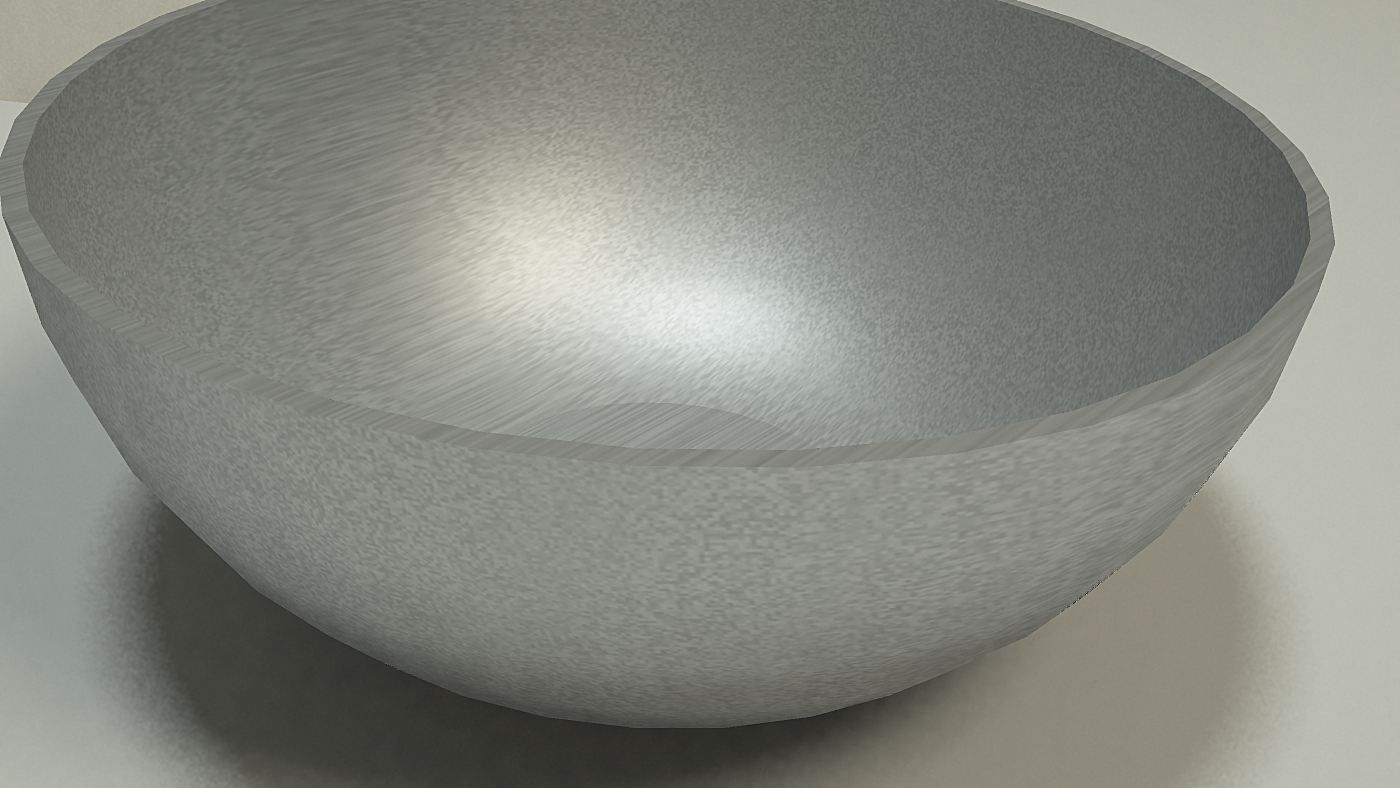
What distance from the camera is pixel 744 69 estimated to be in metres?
0.303

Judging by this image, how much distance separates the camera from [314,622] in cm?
18.5

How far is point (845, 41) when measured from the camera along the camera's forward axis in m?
0.297

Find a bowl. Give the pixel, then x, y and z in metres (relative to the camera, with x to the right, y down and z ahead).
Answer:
[663, 312], at (-0.007, -0.016, 0.302)

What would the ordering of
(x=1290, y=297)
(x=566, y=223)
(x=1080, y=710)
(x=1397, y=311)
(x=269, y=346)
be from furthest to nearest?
(x=1397, y=311)
(x=566, y=223)
(x=269, y=346)
(x=1080, y=710)
(x=1290, y=297)

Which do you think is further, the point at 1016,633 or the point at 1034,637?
the point at 1034,637

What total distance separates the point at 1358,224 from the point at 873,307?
0.166 m

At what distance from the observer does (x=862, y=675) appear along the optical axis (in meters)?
0.176

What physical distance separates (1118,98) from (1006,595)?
125mm

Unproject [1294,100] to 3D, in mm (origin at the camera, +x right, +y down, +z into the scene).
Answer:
(182, -90, 466)

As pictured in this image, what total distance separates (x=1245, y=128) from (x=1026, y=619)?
0.096m

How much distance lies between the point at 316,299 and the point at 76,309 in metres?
0.106

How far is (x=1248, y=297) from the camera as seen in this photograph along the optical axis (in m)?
0.221

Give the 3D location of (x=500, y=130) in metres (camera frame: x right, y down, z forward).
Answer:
(-0.039, -0.052, 0.299)

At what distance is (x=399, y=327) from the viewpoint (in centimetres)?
28.2

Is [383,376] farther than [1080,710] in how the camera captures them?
Yes

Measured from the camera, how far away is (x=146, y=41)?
0.789 feet

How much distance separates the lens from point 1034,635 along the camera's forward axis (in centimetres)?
24.3
